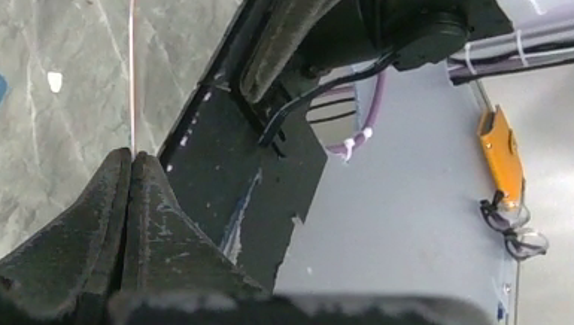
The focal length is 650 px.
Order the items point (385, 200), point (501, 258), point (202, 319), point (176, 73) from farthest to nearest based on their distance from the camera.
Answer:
point (501, 258), point (385, 200), point (176, 73), point (202, 319)

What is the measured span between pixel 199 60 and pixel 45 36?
0.116 m

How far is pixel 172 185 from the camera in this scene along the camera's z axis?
35.1 centimetres

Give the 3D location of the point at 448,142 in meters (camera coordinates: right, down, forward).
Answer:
(0.169, -0.024, 0.741)

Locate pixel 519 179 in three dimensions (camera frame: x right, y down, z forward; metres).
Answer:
(0.284, 0.018, 0.879)

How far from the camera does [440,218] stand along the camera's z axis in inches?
27.15

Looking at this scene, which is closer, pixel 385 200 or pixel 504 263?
pixel 385 200

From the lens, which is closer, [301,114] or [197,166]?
[197,166]

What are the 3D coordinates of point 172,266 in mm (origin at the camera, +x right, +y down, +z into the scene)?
(-15, 13, 83)

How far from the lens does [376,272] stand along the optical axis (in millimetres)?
549

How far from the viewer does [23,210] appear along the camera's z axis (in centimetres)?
26.7

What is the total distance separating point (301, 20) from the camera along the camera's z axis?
14.7cm

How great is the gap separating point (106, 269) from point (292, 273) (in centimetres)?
36.8

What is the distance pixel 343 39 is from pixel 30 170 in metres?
0.238

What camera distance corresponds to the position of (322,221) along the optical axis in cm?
48.7

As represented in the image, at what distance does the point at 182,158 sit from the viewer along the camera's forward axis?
360 millimetres

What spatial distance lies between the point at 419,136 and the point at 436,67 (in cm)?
11.5

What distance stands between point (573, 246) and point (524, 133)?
27.1 centimetres

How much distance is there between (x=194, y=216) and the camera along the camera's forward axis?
36.5cm

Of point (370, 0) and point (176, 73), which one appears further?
point (370, 0)

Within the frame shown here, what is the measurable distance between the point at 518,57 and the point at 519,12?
39.1cm

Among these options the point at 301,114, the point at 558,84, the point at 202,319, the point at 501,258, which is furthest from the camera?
the point at 558,84

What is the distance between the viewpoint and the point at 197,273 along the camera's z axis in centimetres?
8.1
